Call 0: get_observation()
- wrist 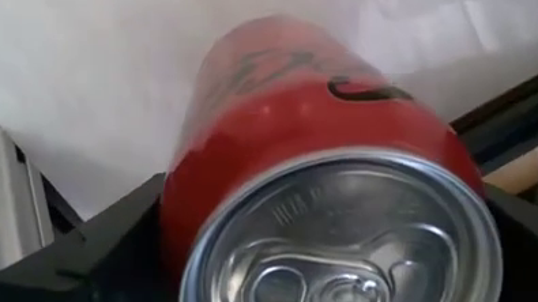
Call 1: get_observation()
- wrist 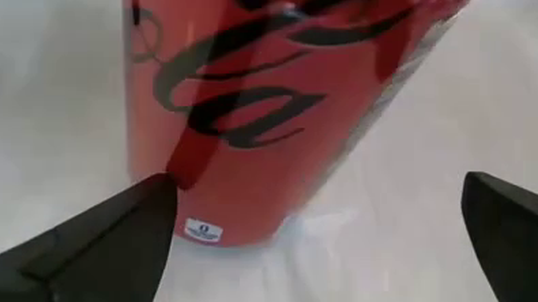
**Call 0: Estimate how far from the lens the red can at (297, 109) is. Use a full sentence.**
The red can at (297, 109) sits 7 cm from the camera.

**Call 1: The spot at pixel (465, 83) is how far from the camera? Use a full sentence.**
Relative to the camera, the spot at pixel (465, 83) sits at a depth of 22 cm.

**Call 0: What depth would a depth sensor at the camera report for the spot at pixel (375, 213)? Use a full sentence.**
The depth of the spot at pixel (375, 213) is 7 cm.

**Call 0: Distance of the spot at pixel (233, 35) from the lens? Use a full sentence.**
The range from the camera to the spot at pixel (233, 35) is 17 cm.

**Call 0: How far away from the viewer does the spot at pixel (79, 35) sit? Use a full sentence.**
In camera coordinates, the spot at pixel (79, 35) has a depth of 18 cm.

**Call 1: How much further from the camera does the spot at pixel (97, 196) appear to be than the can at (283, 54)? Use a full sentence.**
The range offset of the spot at pixel (97, 196) beyond the can at (283, 54) is 8 cm.

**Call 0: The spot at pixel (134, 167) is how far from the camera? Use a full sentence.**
The camera is separated from the spot at pixel (134, 167) by 20 cm.

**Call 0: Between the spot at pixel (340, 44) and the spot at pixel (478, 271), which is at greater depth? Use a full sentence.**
Between the spot at pixel (478, 271) and the spot at pixel (340, 44), the one that lies farther from the camera is the spot at pixel (340, 44).

